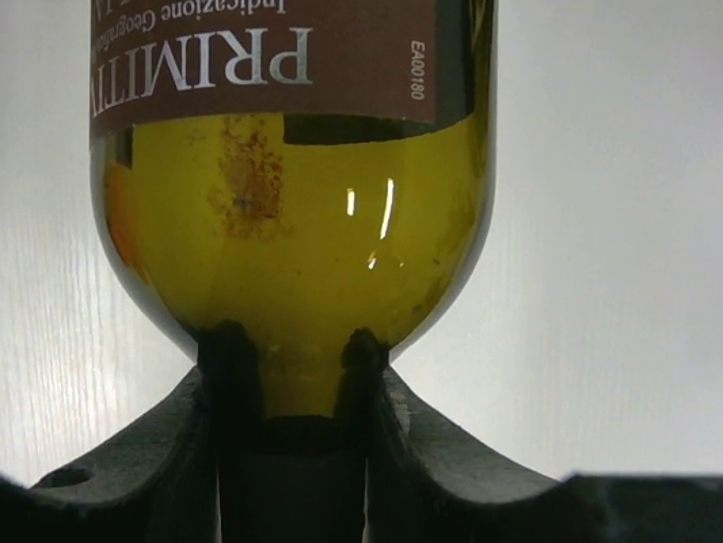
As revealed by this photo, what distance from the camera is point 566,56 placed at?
337mm

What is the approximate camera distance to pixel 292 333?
9.9 cm

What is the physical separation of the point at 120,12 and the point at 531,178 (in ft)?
0.903

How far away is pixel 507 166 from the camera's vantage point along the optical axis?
1.090 ft

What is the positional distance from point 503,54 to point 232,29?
0.876ft

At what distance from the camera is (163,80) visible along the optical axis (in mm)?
92

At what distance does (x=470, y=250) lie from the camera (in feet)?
0.369

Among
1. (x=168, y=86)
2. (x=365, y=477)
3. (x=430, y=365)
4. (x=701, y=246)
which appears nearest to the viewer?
(x=168, y=86)

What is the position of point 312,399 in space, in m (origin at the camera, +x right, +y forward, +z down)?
(-0.009, 0.105, 0.023)

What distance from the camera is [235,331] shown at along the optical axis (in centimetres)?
10.0

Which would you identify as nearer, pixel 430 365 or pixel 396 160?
pixel 396 160

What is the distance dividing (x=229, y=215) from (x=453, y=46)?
0.047m

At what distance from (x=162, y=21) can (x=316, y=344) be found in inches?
2.31

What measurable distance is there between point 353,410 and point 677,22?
34.8 cm

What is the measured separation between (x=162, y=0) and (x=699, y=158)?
360mm

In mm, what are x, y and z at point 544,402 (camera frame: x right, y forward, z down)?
(106, 352, 77)

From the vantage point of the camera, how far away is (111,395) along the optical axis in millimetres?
280

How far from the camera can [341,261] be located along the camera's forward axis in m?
0.096

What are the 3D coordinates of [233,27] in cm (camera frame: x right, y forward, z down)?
(-2.0, 8.9, -3.7)

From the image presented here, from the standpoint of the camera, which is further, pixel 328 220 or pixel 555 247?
pixel 555 247

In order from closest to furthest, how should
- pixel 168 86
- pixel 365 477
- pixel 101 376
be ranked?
pixel 168 86, pixel 365 477, pixel 101 376

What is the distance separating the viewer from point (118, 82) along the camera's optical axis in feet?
0.319

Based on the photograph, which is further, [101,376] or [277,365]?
[101,376]
